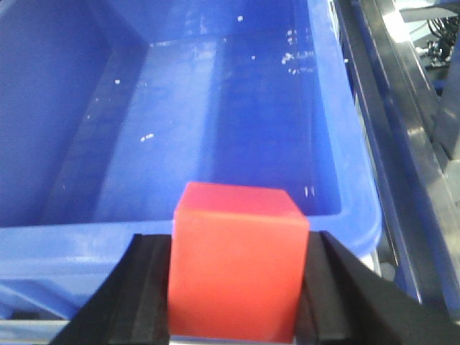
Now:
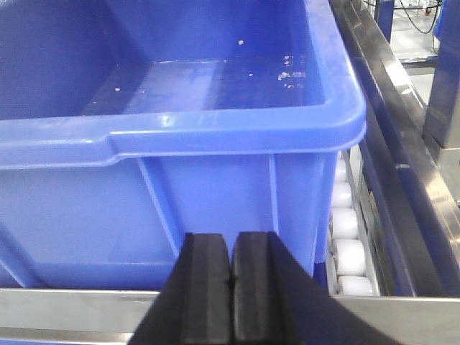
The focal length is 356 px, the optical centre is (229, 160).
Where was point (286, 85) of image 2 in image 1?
[290, 71]
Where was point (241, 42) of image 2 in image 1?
[240, 18]
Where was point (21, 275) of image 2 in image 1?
[63, 311]
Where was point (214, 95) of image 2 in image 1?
[217, 86]
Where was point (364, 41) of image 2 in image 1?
[371, 10]
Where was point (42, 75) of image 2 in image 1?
[42, 88]
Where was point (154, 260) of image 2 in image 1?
hidden
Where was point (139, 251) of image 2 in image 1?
hidden
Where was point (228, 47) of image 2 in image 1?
[228, 24]
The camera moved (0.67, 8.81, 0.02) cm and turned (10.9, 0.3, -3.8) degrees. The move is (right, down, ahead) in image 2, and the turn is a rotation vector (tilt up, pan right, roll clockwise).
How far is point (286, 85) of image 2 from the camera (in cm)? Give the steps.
Match in image 1: (290, 71)
Lens distortion: small
Without the rotation = (290, 71) rotated by (-10.9, -0.3, 3.8) degrees = (290, 145)
Disparity in y = 145 − 85 = 60 px
Pixels from centre = 145 − 160 = -15 px
Depth = (focal length × move down − pixels from centre × move ahead) ÷ disparity = (356 × 8.81 − (-15) × 0.02) ÷ 60 = (3136.36 − (-0.3)) ÷ 60 = 3136.66 ÷ 60 = 52.3 cm
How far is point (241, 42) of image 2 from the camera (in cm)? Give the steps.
Match in image 1: (240, 18)
Lens distortion: small
Without the rotation = (240, 18) rotated by (-10.9, -0.3, 3.8) degrees = (244, 93)
Disparity in y = 93 − 42 = 51 px
Pixels from centre = 93 − 160 = -67 px
Depth = (focal length × move down − pixels from centre × move ahead) ÷ disparity = (356 × 8.81 − (-67) × 0.02) ÷ 51 = (3136.36 − (-1.34)) ÷ 51 = 3137.7 ÷ 51 = 61.5 cm
